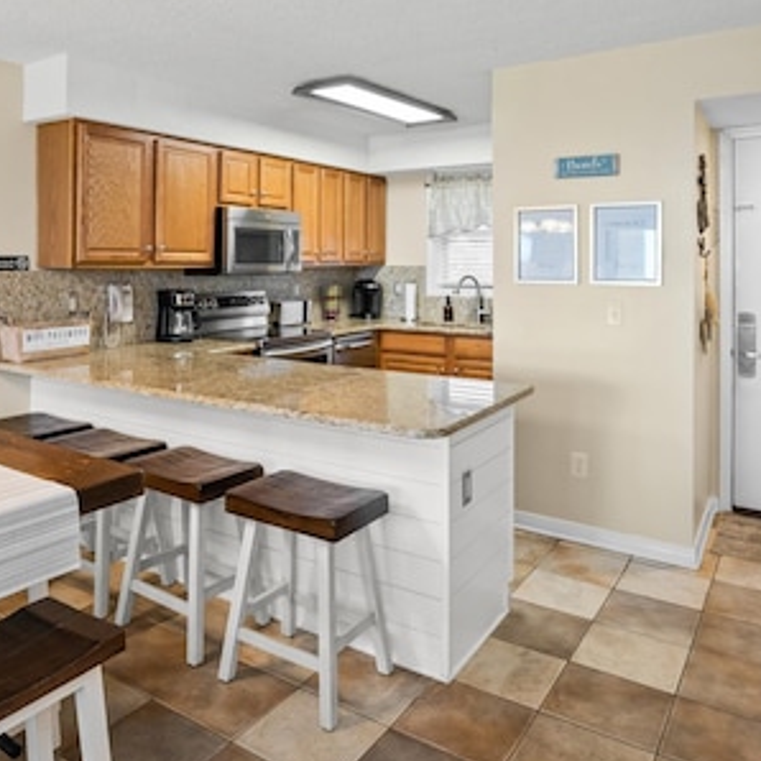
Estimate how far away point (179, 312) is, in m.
4.527
